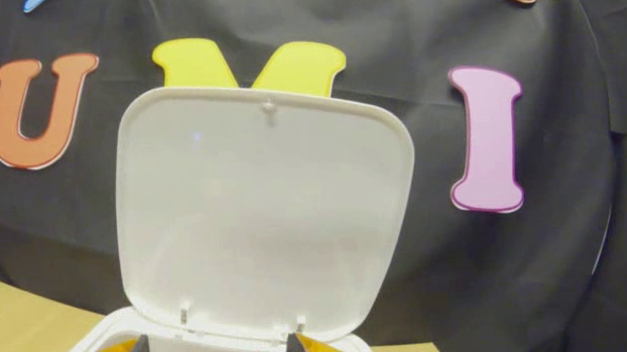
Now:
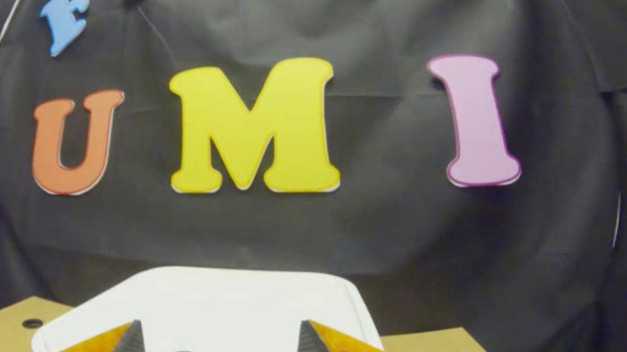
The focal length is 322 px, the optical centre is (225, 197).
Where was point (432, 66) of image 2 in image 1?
[454, 75]
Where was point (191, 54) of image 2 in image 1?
[182, 22]
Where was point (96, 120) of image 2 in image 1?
[64, 86]
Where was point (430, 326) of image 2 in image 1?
[403, 340]
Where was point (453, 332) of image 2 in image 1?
[423, 347]
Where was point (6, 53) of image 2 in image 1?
out of view
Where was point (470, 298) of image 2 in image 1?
[445, 316]
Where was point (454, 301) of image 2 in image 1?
[430, 317]
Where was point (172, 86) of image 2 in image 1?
[156, 55]
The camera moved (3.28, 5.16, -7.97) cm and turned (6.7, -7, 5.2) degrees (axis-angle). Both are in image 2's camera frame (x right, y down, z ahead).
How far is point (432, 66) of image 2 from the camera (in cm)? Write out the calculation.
In image 1: (454, 75)
Lens distortion: too large to triangulate
Depth ~ 48.8 cm
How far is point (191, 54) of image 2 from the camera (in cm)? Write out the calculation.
In image 1: (182, 22)
Lens distortion: too large to triangulate
Depth ~ 66.3 cm
